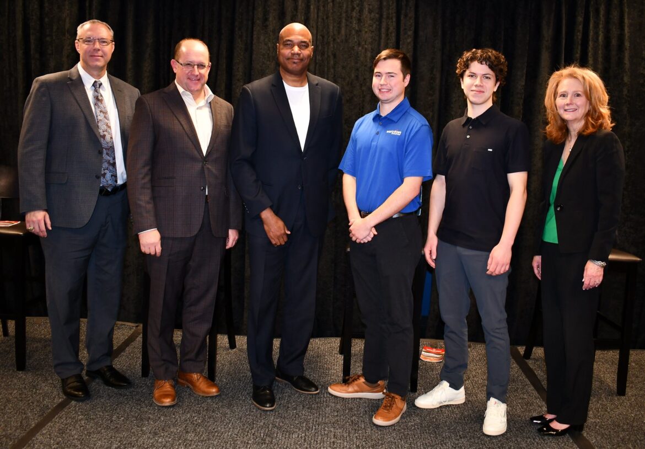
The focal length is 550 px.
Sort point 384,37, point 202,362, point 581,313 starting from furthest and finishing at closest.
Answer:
1. point 384,37
2. point 202,362
3. point 581,313

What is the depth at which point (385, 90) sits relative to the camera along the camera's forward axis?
2.58 m

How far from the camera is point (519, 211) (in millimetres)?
2471

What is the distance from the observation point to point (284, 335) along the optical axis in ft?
9.75

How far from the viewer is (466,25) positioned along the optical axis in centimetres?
369

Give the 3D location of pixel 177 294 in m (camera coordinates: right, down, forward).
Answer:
(-0.76, 0.36, 2.87)

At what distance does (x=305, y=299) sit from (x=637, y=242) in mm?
2471

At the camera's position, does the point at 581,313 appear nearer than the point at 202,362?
Yes

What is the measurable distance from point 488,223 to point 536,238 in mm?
326

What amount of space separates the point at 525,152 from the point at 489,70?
1.35 feet

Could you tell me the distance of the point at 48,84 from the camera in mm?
2775

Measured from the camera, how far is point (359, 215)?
8.84 feet

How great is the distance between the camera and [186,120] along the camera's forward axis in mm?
2725

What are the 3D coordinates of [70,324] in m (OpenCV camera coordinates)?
(-1.32, 0.52, 2.87)

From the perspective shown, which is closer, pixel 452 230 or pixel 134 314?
pixel 452 230

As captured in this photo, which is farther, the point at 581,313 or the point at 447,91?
the point at 447,91

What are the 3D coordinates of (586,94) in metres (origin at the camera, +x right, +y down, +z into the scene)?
(1.18, -0.58, 2.44)

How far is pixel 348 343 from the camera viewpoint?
3057 mm

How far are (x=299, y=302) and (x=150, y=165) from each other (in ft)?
3.37

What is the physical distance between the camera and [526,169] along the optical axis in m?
2.46

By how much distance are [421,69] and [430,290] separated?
1570 mm

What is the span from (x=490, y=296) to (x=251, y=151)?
4.40 ft

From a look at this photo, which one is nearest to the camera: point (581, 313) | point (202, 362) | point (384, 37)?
point (581, 313)
